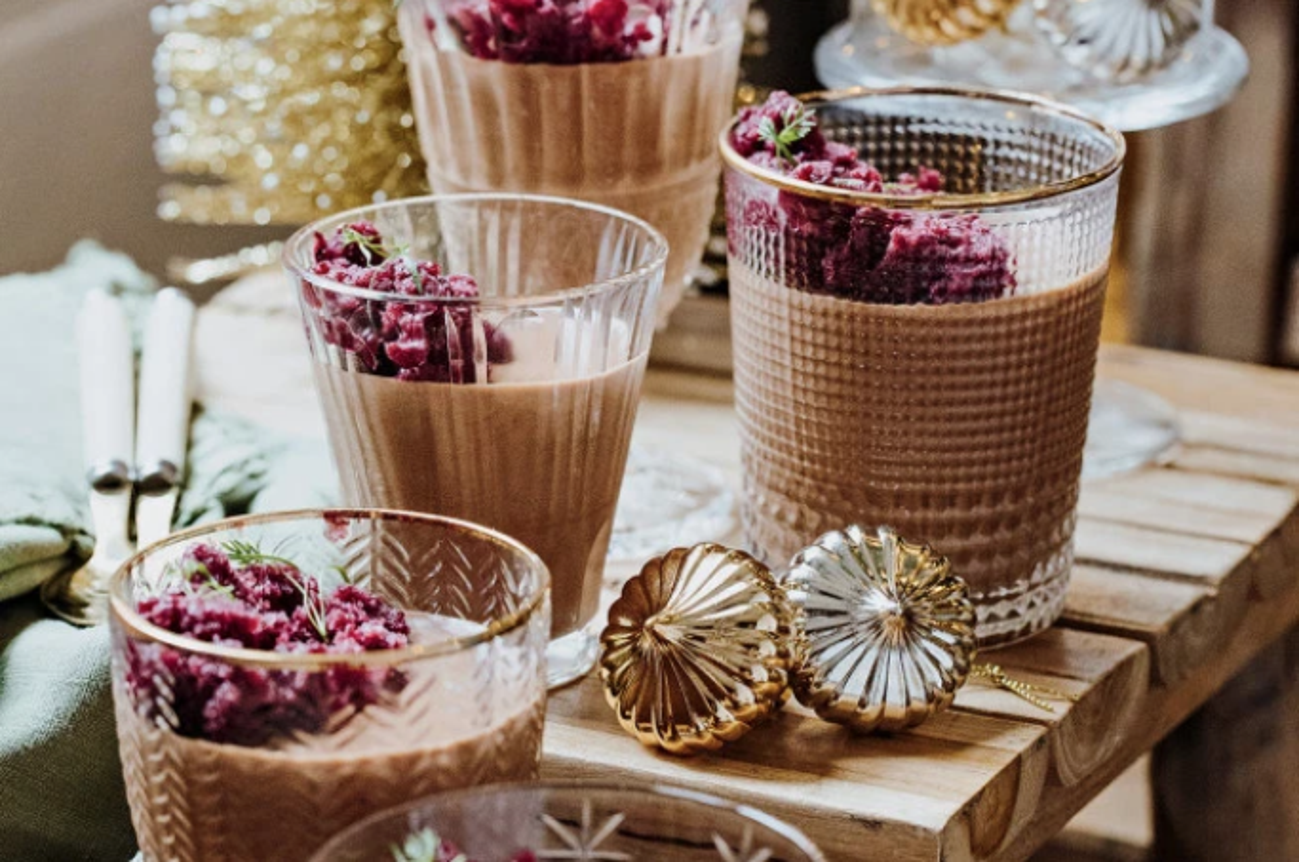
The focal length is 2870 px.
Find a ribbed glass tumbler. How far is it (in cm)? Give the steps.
Location: (929, 335)
Edge pixels: (932, 92), (982, 644)
Size in pixels = sqrt((982 - 932)^2 + (644 - 92)^2) = 554 px
Real size: about 11.5 cm
Distance = focal length * real size / size in pixels = 2870 * 11.5 / 554 = 59.6 cm
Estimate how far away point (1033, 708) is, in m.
0.58
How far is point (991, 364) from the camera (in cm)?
58.5
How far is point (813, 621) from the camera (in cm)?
56.7
